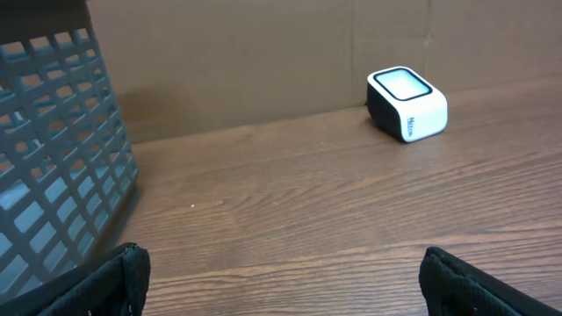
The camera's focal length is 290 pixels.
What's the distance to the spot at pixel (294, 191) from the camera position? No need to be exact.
About 0.40m
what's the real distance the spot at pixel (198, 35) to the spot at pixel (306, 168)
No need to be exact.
About 0.34m
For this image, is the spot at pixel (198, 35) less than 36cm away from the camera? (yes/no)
No
